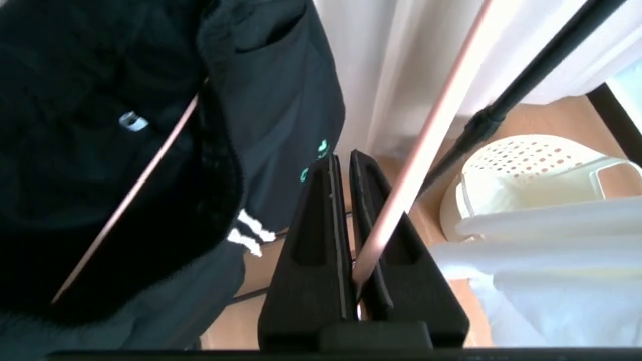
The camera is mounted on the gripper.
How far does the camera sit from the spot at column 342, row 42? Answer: roughly 617 millimeters
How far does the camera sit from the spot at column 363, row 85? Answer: roughly 729 millimeters
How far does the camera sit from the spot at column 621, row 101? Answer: roughly 1239 millimeters
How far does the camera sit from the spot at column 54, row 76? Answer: roughly 211 millimeters
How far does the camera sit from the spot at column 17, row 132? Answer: roughly 204 millimeters
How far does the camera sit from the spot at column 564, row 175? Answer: roughly 1027 millimeters
